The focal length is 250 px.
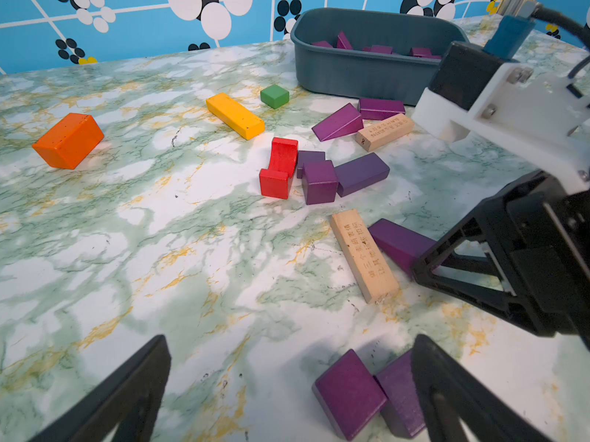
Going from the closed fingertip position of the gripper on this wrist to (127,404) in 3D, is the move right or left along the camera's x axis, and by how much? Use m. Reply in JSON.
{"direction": "left", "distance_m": 0.046}

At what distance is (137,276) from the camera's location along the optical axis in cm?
20.6

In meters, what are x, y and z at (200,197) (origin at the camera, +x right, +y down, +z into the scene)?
(-0.099, -0.024, 0.254)

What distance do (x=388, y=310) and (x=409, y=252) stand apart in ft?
0.151

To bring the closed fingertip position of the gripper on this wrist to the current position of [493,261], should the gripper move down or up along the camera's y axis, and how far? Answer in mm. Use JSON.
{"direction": "up", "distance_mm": 25}

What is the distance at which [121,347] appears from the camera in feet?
0.583

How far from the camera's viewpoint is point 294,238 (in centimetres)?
23.1

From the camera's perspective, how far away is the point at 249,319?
0.192 metres

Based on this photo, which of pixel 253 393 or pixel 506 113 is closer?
pixel 506 113

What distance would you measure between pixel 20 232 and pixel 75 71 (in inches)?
12.59

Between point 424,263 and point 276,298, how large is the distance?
0.374 ft

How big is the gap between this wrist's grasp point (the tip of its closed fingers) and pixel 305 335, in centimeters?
9.6

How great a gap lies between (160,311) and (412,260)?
0.202 m

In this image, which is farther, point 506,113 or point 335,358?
point 335,358

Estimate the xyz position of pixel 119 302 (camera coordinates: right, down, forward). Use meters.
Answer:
(-0.139, 0.060, 0.193)

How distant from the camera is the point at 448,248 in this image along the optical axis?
0.164 m

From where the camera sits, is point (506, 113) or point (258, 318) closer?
point (506, 113)

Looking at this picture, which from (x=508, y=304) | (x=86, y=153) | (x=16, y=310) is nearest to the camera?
(x=508, y=304)

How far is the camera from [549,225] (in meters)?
0.107

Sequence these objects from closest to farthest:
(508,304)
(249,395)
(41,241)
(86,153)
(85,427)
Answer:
(85,427), (508,304), (249,395), (41,241), (86,153)

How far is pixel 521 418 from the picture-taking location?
66 mm

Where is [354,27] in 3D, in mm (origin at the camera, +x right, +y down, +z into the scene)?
(102, -313, 414)

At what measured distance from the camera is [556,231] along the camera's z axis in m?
0.106

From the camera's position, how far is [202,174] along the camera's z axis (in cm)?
27.3

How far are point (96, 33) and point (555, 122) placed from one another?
1.945 feet

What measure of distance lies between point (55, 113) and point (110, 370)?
0.348m

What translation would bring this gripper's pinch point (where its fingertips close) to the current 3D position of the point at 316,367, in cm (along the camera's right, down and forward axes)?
(1.8, 4.9, 7.9)
